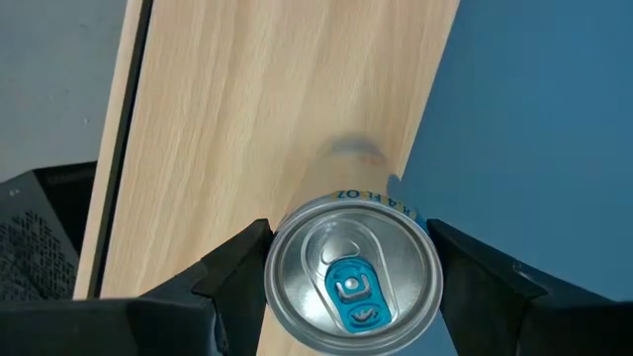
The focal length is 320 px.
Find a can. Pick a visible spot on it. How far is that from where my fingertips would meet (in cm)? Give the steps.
Where the fingertips would meet: pixel (349, 237), depth ≈ 11.0 cm
Can: pixel (352, 273), depth ≈ 8.7 cm
Forward = object depth - fingertip depth = 8.7 - 11.0 = -2.3 cm
Right of the fingertips ≈ -0.1 cm
Down from the fingertips ≈ 0.6 cm
Straight-line distance = √(forward² + right² + down²) = √((-2.3)² + (-0.1)² + 0.6²) = 2.4 cm
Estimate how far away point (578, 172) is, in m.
0.249
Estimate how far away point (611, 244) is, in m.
0.255
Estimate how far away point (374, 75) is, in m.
0.208
